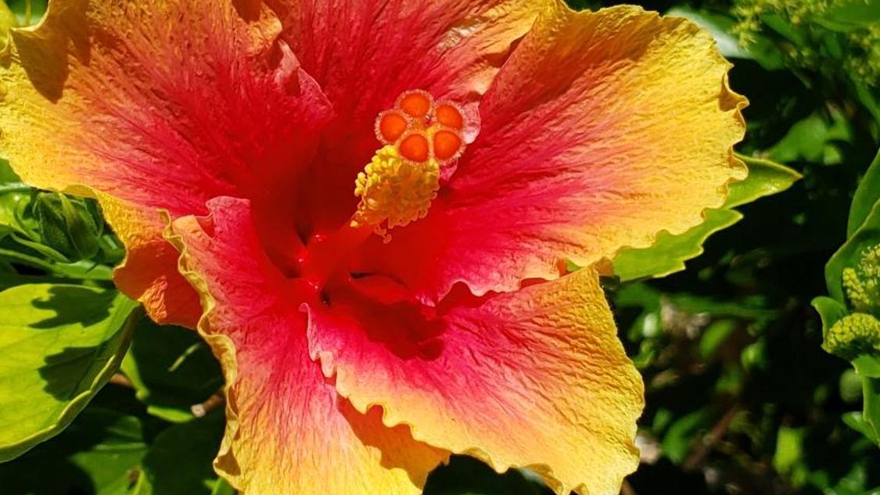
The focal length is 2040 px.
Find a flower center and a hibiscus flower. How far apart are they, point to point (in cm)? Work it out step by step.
Flower center: pixel (393, 178), depth: about 34.7 cm
Hibiscus flower: pixel (381, 172), depth: about 34.8 cm
Offset in the image plane: about 0.2 cm
Depth offset = 34.8 - 34.7 = 0.1 cm
Distance = sqrt(offset in the image plane^2 + depth offset^2) = sqrt(0.2^2 + 0.1^2) = 0.2 cm
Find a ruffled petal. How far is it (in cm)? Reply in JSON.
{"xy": [156, 100], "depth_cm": 34.2}
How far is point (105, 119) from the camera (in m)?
0.335
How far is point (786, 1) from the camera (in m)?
0.387
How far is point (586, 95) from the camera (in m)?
0.355
